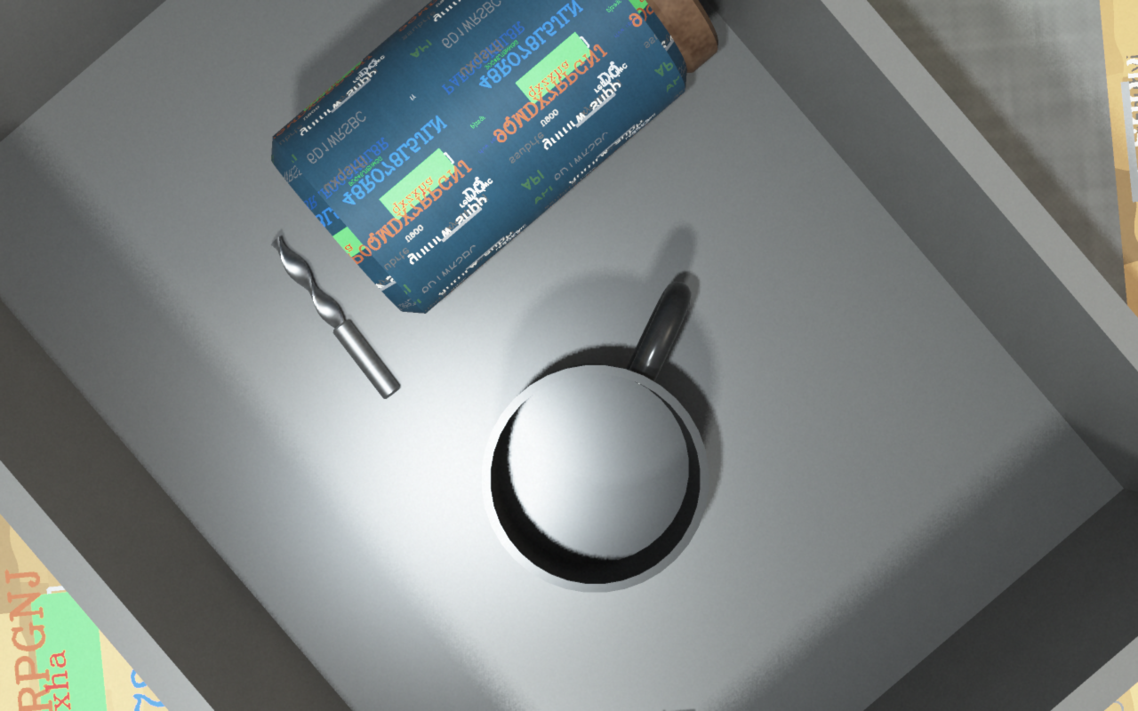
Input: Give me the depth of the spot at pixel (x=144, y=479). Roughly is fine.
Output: 79 cm
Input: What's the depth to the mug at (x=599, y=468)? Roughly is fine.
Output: 80 cm
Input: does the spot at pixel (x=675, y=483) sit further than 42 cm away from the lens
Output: yep
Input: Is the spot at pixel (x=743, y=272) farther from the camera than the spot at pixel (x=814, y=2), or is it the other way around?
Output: the spot at pixel (x=743, y=272)
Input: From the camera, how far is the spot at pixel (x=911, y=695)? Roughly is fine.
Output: 77 cm
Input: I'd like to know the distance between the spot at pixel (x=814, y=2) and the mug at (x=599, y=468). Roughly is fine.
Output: 23 cm
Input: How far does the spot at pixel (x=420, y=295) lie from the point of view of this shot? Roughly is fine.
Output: 73 cm
